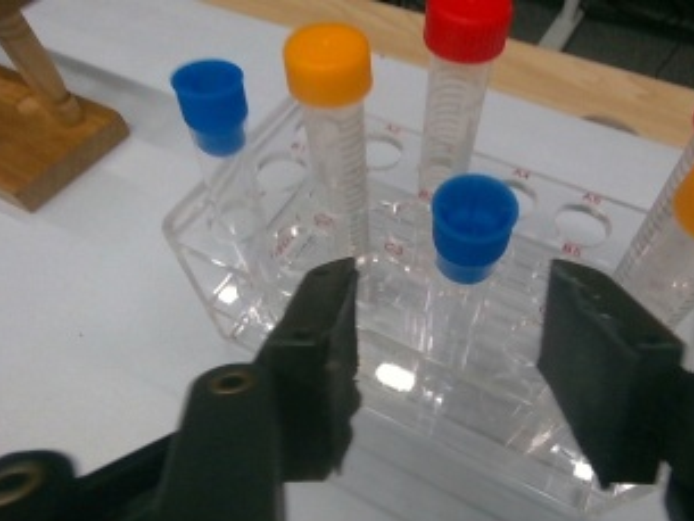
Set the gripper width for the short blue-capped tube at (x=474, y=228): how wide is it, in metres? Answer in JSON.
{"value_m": 0.015}
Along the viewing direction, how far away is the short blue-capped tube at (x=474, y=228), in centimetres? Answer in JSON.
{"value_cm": 9.4}
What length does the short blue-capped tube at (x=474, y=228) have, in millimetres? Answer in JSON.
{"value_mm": 22}
